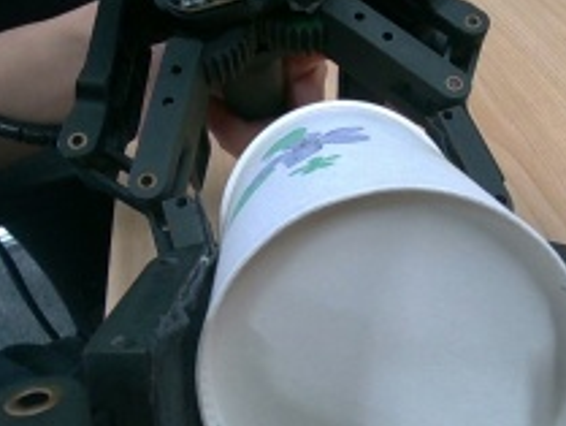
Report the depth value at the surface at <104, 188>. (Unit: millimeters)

Roughly 161mm.

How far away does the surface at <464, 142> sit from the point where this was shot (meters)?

0.16m or so.

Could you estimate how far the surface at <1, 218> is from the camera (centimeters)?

44cm from the camera.

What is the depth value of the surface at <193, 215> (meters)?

Close to 0.15m.

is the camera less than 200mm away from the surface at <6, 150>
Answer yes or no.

No

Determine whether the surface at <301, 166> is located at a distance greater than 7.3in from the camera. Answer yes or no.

No

